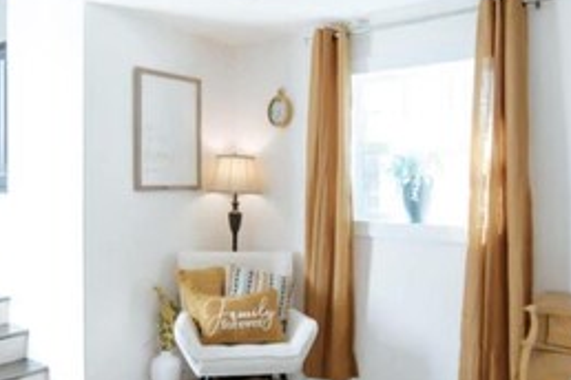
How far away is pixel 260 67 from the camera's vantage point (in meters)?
4.04

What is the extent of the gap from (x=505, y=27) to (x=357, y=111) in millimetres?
1031

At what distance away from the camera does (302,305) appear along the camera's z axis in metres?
3.81

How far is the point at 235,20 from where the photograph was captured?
3.56m

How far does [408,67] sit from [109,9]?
5.65ft

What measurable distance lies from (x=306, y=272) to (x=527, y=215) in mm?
1373

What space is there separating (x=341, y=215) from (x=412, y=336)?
796 millimetres

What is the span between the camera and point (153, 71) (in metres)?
3.61

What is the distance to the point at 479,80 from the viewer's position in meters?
3.04

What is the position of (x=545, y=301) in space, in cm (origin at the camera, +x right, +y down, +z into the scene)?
(112, 49, 265)

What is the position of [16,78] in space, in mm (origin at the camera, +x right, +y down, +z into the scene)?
(-1685, -697, 3691)

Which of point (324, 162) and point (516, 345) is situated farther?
point (324, 162)

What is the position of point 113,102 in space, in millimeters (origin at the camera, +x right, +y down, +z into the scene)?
(-988, -500, 3408)

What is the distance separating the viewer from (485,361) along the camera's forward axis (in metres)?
3.01

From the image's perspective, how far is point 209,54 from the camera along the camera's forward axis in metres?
4.00

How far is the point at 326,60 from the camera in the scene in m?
3.61

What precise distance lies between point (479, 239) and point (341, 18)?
152cm

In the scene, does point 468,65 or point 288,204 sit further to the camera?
point 288,204

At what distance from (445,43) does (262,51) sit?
1271 millimetres

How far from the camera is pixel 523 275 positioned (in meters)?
2.87

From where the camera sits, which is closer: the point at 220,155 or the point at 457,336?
the point at 457,336
